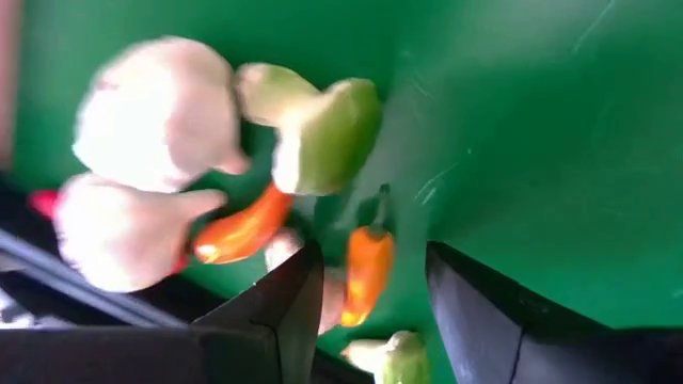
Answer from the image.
Query: Would the left-right distance between the glossy orange chili at (x=240, y=228) and the small orange pepper at (x=365, y=271) start shrinking if the glossy orange chili at (x=240, y=228) rolled toward the left of the picture?
Result: No.
Query: Hauling the glossy orange chili at (x=240, y=228) over to the small orange pepper at (x=365, y=271), which side of the glossy orange chili at (x=240, y=228) is the trailing side, right or left?
Result: Left.
